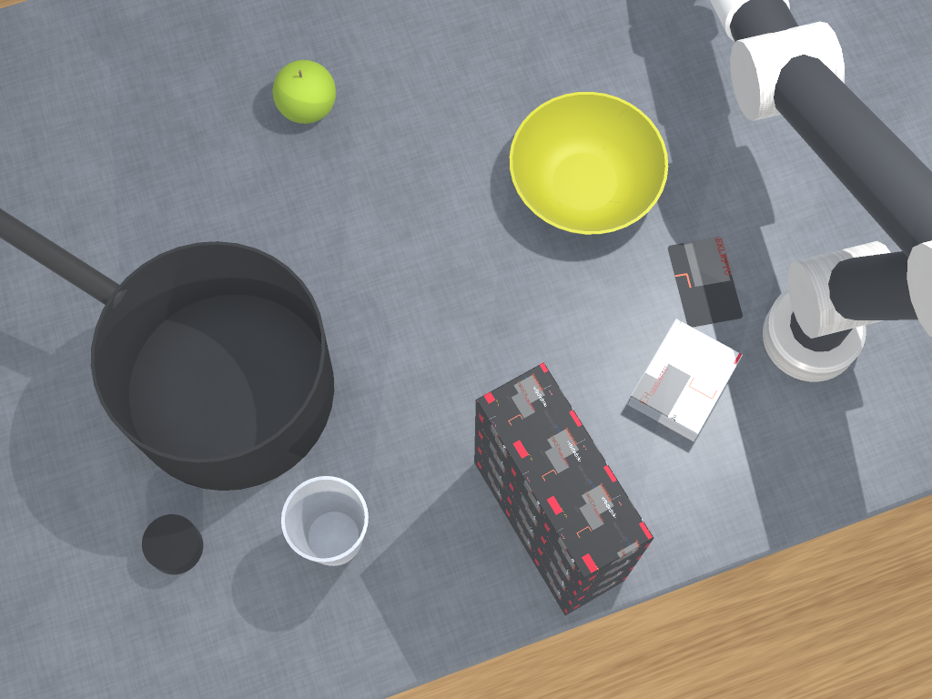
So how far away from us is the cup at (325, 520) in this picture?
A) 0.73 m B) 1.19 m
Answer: B) 1.19 m
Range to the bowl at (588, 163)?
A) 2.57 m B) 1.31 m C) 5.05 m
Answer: B) 1.31 m
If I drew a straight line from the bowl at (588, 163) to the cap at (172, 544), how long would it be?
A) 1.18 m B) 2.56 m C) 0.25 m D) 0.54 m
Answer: D) 0.54 m
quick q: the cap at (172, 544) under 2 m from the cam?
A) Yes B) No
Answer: A) Yes
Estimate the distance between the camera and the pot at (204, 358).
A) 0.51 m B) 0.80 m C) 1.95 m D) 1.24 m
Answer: D) 1.24 m
